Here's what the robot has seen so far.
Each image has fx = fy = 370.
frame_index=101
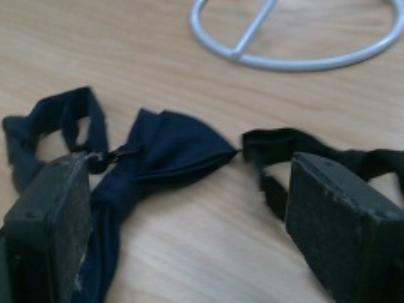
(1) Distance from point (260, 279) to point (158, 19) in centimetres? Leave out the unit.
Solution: 20.3
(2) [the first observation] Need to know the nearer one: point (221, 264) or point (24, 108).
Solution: point (221, 264)
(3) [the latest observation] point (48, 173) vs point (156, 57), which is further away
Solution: point (156, 57)
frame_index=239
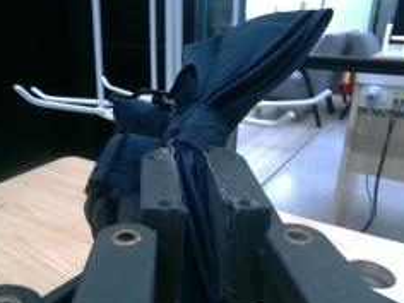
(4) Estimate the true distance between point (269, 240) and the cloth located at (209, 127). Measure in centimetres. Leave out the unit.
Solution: 6.4
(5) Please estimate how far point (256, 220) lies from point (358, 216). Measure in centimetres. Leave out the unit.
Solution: 170.5
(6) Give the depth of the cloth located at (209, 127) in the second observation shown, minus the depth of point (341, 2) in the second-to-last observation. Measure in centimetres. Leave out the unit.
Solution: -13.4
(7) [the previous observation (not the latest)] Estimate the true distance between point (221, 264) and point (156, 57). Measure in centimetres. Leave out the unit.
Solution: 14.7
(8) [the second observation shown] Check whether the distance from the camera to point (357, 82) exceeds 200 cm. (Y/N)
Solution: N.
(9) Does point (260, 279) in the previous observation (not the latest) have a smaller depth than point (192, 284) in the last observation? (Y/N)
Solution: N.
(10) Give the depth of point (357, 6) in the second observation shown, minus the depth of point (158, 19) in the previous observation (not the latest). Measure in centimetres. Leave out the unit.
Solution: 367.8
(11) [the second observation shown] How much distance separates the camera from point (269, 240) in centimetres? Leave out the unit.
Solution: 7.6
